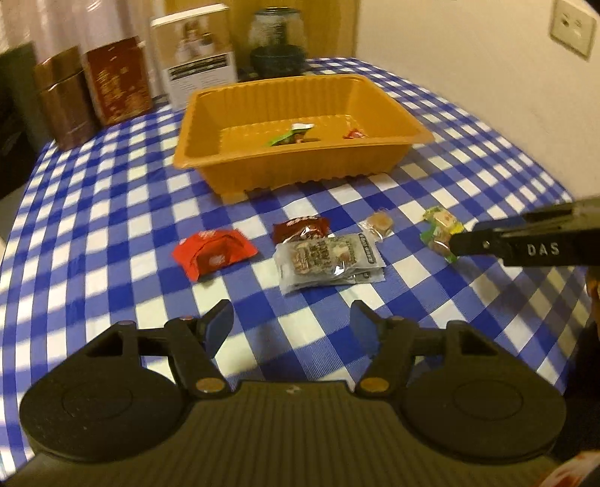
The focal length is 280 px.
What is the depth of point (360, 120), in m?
0.400
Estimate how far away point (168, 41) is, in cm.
36.1
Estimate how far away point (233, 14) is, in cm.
47.6
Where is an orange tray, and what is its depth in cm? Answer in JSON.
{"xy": [230, 124], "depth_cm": 40.2}
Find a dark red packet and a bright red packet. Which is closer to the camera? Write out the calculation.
Dark red packet: at (307, 227), depth ≈ 25.6 cm
Bright red packet: at (205, 252), depth ≈ 22.4 cm
Comparison: 22.4 < 25.6
Answer: bright red packet
